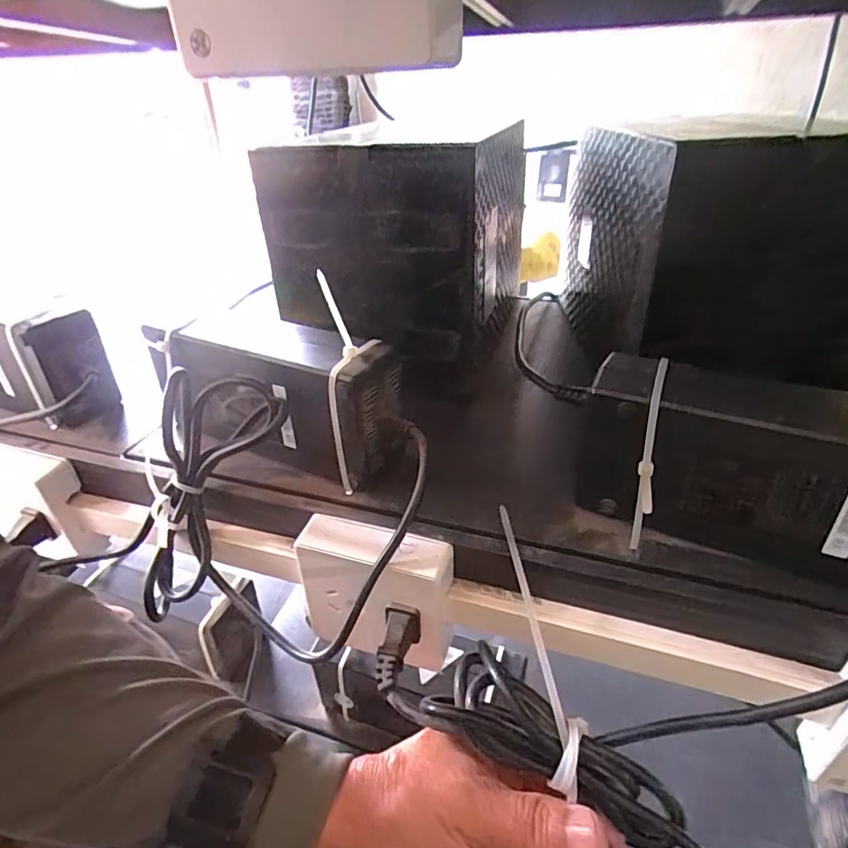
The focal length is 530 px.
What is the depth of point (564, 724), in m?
0.256
